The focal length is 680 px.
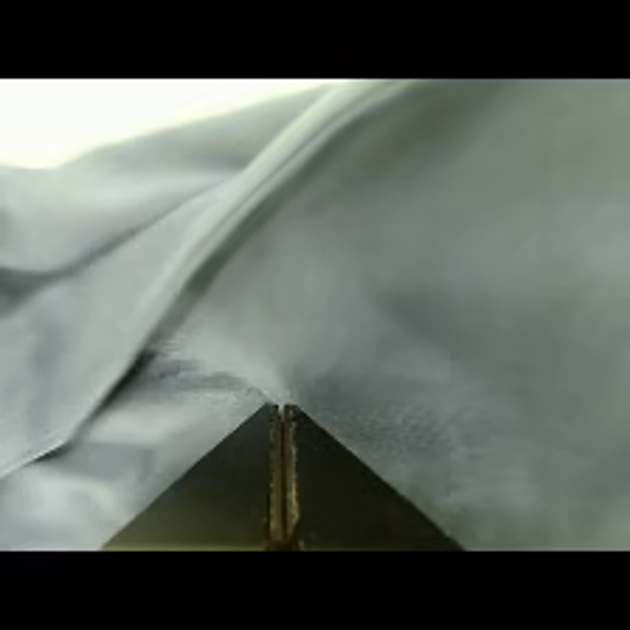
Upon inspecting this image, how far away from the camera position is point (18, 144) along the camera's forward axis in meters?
0.18

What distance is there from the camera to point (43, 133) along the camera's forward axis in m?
0.18
